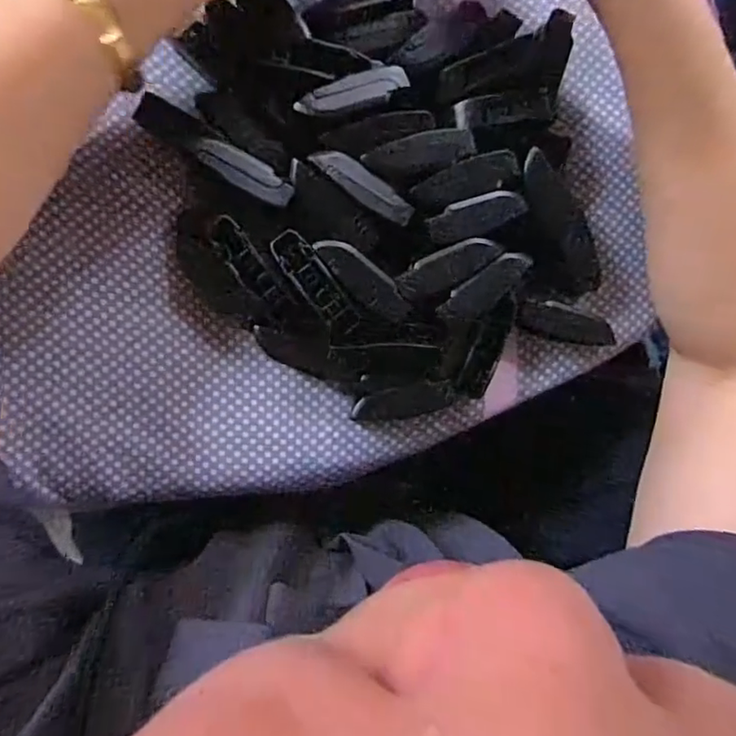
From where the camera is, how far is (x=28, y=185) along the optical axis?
0.827 ft

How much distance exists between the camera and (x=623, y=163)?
0.322 meters

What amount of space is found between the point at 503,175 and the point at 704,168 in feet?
0.328

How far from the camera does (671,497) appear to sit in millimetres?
302

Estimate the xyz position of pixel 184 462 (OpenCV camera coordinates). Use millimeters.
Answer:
(-95, 49, 298)

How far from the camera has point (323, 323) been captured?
0.906 ft

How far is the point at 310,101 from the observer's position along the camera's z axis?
269 millimetres

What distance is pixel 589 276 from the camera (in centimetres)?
30.8

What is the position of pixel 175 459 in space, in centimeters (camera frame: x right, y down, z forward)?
(-10.0, 4.7, 29.7)

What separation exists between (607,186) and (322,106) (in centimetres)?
16.6

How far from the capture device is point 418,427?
0.315 meters

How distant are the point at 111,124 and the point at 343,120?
0.105 metres

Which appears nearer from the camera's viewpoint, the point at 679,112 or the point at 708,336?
the point at 679,112

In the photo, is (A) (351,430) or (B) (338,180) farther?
(A) (351,430)

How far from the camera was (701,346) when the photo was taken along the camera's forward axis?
0.311m

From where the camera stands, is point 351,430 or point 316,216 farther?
point 351,430

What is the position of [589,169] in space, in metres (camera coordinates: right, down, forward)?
(0.123, -0.110, 0.320)

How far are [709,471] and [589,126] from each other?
0.195m

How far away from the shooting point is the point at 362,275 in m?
0.275

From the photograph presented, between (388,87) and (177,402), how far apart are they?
0.186 m

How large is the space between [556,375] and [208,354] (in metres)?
0.191
